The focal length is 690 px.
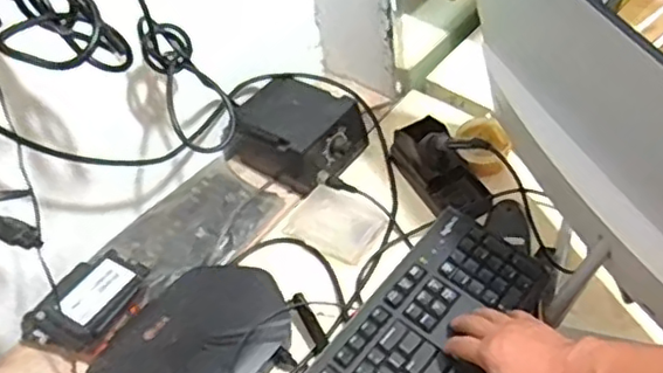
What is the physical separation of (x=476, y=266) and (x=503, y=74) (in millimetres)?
214

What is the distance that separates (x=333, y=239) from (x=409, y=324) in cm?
16.5

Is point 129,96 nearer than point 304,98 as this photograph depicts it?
Yes

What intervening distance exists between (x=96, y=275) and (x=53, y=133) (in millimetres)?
168

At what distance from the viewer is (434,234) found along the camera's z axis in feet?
2.565

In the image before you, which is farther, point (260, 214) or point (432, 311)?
point (260, 214)

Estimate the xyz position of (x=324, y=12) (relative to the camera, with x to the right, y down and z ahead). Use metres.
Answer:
(-0.006, -0.242, 0.962)

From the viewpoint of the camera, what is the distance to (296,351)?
771 millimetres

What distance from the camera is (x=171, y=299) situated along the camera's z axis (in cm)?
78.8

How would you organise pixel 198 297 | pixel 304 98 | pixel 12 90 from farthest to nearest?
1. pixel 304 98
2. pixel 198 297
3. pixel 12 90

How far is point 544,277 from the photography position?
2.449 ft

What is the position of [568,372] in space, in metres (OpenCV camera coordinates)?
(0.197, 0.154, 0.545)

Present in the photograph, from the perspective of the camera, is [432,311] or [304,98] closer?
[432,311]

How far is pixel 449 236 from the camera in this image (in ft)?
2.533

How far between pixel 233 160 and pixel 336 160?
6.19 inches

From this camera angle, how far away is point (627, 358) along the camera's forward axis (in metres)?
0.497

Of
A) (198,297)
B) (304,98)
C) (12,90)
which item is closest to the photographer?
(12,90)

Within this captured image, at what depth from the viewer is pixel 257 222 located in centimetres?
85.8

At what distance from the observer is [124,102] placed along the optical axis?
0.798 meters

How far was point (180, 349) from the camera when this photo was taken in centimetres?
75.1

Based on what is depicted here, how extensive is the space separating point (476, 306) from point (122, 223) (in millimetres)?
441

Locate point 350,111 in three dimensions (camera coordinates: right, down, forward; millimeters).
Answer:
(27, -96, 887)

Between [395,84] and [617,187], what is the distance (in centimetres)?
43.0
